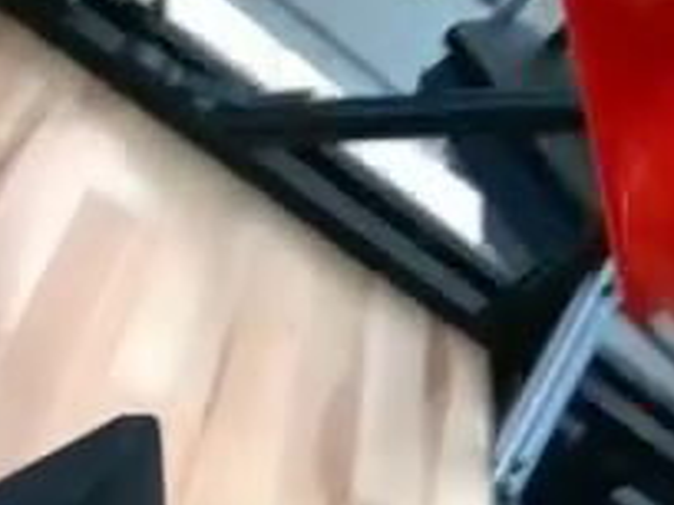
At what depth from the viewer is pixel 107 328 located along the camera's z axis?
485mm

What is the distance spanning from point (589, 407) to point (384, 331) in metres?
0.17

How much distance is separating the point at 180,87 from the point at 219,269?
110mm

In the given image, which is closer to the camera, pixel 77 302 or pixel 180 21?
pixel 77 302

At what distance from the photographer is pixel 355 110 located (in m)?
0.61

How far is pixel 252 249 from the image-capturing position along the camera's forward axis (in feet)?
1.95

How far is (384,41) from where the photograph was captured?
2.56m

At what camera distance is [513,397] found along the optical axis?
66.1 cm

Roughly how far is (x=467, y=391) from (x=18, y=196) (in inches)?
11.47

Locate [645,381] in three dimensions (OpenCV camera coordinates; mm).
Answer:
(227, 95, 773)

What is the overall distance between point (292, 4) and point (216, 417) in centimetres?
219.2

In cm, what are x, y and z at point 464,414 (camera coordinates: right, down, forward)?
(7.6, 9.6, 62.9)

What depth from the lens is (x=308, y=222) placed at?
2.114 feet

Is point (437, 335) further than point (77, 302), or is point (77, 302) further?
point (437, 335)

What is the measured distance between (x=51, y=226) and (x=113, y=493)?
42.5 centimetres

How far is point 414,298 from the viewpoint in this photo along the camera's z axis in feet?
2.21

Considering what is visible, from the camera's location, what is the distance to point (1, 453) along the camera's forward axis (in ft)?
1.33

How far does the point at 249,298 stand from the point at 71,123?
0.420ft

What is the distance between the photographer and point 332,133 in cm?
61.2

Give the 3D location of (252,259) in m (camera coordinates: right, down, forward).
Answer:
(-0.045, 0.004, 0.588)

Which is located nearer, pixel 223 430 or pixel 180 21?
pixel 223 430
